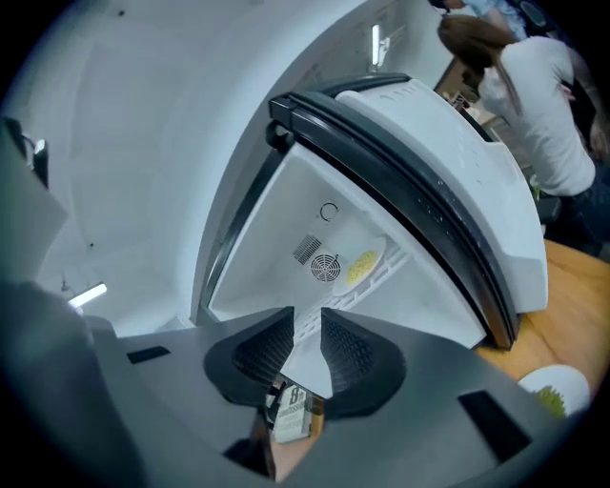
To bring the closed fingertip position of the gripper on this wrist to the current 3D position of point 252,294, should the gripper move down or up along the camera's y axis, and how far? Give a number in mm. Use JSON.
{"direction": "down", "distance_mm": 102}

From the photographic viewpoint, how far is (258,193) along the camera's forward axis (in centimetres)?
17.2

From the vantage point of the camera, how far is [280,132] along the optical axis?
0.443ft

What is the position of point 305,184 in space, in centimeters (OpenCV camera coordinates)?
(0.0, -8.6, 21.4)

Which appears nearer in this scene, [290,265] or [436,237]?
[436,237]

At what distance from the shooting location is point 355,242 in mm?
355

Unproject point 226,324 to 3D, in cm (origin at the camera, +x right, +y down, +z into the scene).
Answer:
(-4.5, 4.8, 6.9)

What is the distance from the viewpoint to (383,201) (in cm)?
12.9

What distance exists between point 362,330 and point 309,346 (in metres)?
0.379

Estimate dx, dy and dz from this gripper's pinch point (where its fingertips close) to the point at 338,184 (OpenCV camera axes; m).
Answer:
(0.043, -0.113, 0.041)

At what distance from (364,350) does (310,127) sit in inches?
6.47

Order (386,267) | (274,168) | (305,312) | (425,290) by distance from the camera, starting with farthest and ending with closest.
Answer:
(305,312)
(425,290)
(386,267)
(274,168)

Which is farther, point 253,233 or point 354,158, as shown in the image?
point 253,233

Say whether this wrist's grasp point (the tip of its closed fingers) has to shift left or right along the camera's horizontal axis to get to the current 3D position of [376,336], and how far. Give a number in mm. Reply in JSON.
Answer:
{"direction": "right", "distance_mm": 46}

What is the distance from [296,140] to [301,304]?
1.452 ft

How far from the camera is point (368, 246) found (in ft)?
1.130

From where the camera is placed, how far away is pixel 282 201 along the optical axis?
20.8 centimetres

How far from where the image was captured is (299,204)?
0.902ft

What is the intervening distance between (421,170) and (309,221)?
0.300 m

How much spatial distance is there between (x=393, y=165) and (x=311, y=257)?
32.9 centimetres

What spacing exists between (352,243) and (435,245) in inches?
9.98

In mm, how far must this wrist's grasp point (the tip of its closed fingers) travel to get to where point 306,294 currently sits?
346

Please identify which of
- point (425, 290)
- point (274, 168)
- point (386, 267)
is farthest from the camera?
point (425, 290)

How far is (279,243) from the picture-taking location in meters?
0.354

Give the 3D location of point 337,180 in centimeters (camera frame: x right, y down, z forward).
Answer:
(3.4, -6.3, 14.4)

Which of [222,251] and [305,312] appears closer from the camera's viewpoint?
[222,251]

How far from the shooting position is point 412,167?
0.085 meters
